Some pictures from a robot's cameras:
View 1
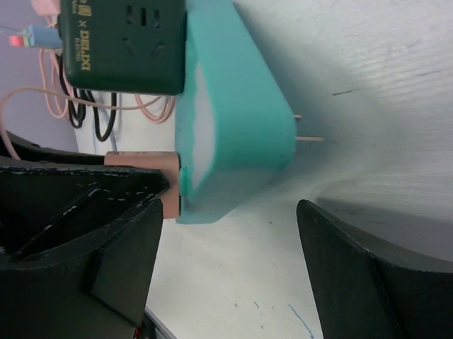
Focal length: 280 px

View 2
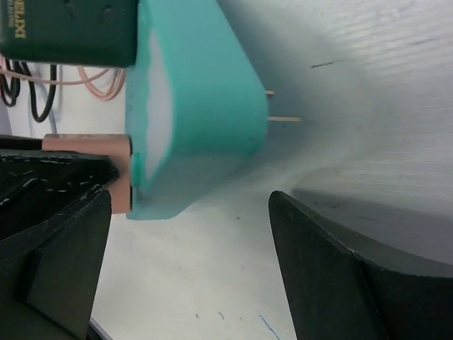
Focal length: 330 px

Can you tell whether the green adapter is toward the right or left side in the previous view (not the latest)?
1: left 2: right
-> 1
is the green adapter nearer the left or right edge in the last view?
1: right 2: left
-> 2
